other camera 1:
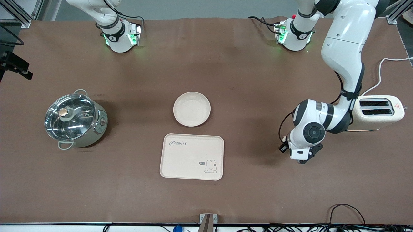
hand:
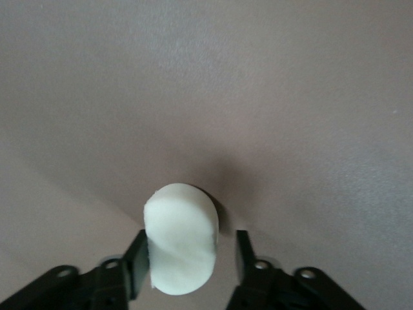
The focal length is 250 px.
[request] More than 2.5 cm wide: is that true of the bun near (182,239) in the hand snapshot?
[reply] yes
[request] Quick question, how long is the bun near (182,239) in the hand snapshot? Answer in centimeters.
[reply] 6.5
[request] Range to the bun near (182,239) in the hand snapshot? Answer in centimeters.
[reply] 14.0
